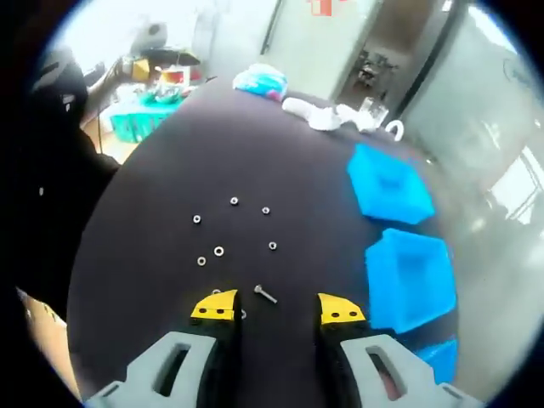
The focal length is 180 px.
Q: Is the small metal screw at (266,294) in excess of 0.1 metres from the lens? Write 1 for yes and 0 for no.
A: 1
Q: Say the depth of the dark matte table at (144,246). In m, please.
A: 0.149 metres
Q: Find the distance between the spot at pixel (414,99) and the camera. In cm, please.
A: 45.1 centimetres
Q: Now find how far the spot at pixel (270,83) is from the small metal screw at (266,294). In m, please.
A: 0.439 metres
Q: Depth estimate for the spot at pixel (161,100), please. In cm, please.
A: 94.0 centimetres
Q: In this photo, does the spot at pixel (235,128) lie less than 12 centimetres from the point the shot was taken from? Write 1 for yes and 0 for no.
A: 0
